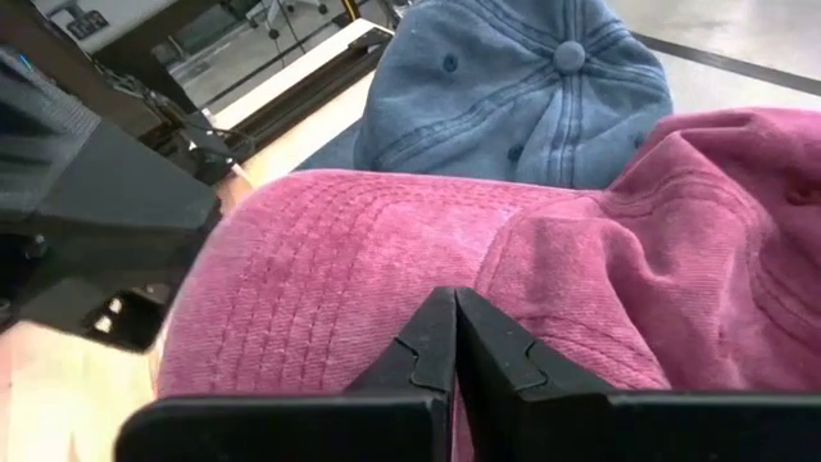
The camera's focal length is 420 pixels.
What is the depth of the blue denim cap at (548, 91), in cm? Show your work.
Real size: about 15.1 cm
Edges: (374, 79), (672, 100)
Apparent size = sqrt((672 - 374)^2 + (100 - 79)^2) = 299 px
Depth = focal length * real size / apparent size = 420 * 15.1 / 299 = 21.2 cm
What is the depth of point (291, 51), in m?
2.808
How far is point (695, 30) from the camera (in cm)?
178.4
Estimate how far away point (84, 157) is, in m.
0.110
